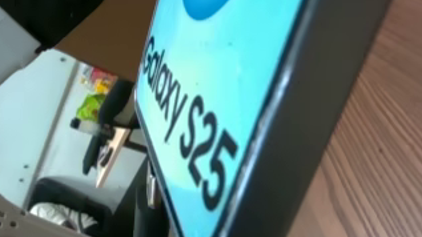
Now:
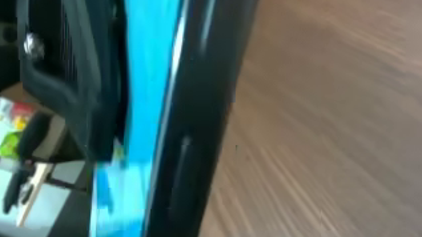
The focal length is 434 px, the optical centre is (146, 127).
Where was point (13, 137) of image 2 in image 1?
[94, 100]
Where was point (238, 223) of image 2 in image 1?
[367, 224]
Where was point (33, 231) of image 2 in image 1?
[111, 191]
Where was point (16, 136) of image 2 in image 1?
[97, 99]
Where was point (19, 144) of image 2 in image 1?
[100, 108]
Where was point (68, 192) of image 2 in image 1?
[144, 156]
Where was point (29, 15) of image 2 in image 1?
moved
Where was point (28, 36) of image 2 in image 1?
moved
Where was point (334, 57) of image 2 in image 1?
out of view
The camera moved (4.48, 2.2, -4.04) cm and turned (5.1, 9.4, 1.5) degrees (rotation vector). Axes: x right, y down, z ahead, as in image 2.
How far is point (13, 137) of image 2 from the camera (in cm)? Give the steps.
Same point in image 1: (94, 100)
Lens distortion: small
Corrected for the turn = (94, 100) rotated by (-5.1, -9.4, -1.5) degrees = (20, 141)
Parallax in x = 20 − 13 = 7 px, too small to triangulate
Depth ≈ 251.2 cm
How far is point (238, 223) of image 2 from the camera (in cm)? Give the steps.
Same point in image 1: (367, 224)
Lens distortion: small
Corrected for the turn = (367, 224) rotated by (-5.1, -9.4, -1.5) degrees = (290, 253)
Parallax in x = 290 − 238 = 52 px
Pixels from centre = 290 − 146 = 144 px
Depth = (focal length × move right − pixels from centre × move ahead) / parallax = (434 × 4.48 − 144 × (-4.04)) / 52 = (1944.32 − (-581.76)) / 52 = 2526.08 / 52 = 48.6 cm
